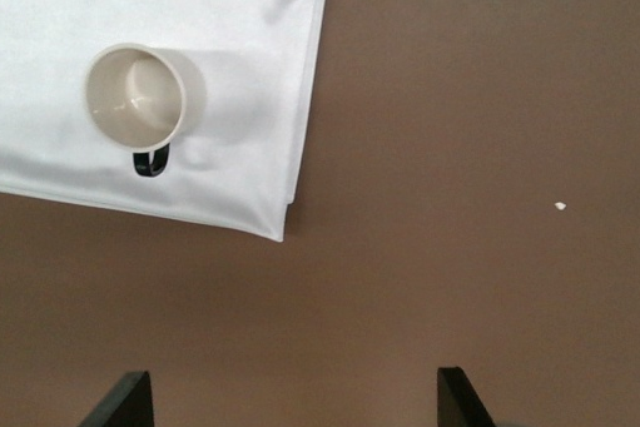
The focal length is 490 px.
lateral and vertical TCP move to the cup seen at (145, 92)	Left by 17.9 centimetres, up by 13.2 centimetres
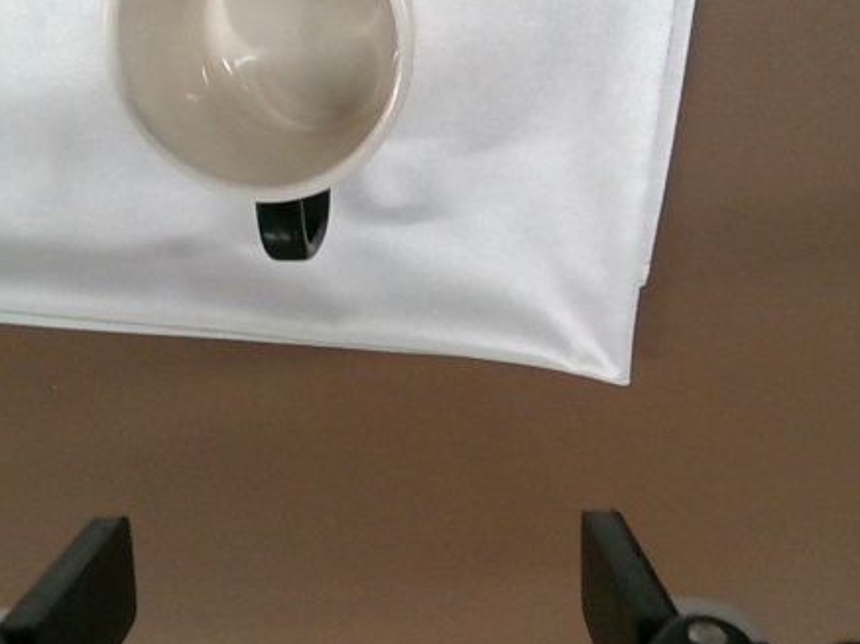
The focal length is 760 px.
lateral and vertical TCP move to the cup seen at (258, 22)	Left by 4.9 centimetres, up by 13.3 centimetres
